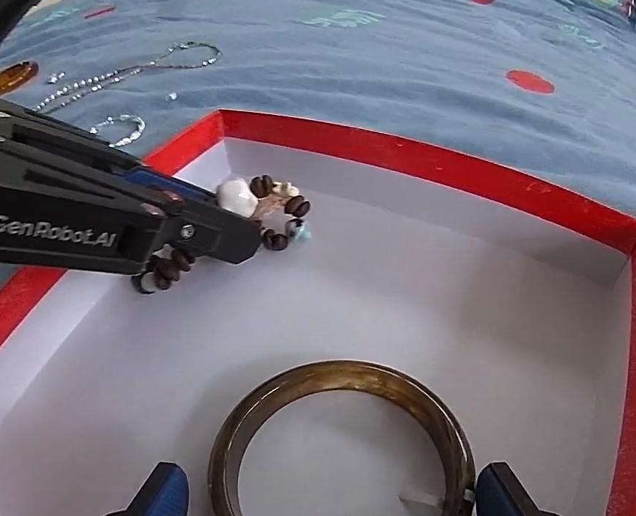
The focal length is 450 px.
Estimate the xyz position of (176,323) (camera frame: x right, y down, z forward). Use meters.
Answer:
(-0.052, 0.023, 0.159)

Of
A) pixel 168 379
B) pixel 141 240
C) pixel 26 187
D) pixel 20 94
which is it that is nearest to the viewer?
pixel 26 187

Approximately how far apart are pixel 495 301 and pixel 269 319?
0.280 ft

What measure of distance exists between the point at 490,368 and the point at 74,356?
151 mm

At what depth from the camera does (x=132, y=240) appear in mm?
109

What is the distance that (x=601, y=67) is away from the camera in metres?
0.444

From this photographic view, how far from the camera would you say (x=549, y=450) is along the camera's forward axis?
0.118 metres

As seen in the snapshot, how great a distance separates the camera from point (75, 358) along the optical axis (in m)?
0.150

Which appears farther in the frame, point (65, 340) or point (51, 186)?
point (65, 340)

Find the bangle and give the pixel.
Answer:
[341,480]

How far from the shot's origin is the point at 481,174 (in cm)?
17.4

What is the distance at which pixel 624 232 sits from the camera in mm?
149

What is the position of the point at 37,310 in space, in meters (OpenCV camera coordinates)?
(-0.105, 0.015, 0.146)

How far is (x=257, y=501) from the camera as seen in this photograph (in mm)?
113

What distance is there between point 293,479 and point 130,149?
0.654 feet

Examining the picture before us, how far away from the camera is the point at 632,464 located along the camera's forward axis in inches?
3.50

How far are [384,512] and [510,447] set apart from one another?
1.75 inches

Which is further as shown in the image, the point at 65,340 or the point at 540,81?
the point at 540,81
